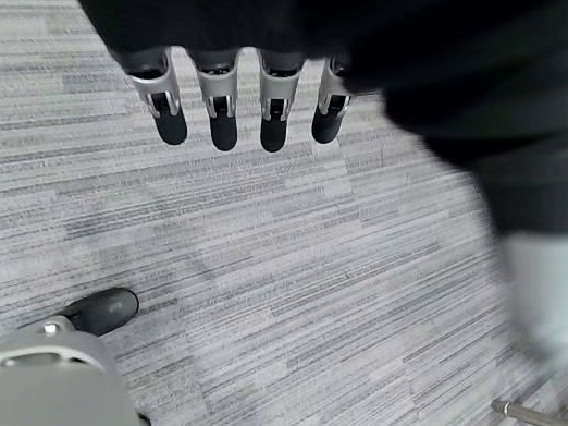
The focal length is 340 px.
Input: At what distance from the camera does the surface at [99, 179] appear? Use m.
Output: 0.591 m
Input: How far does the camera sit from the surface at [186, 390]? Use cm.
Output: 60.9 cm
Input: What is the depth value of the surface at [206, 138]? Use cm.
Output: 69.0 cm
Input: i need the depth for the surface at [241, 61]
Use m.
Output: 0.752 m
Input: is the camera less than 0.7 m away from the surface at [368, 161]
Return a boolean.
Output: false
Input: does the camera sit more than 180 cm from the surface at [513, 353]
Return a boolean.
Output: false
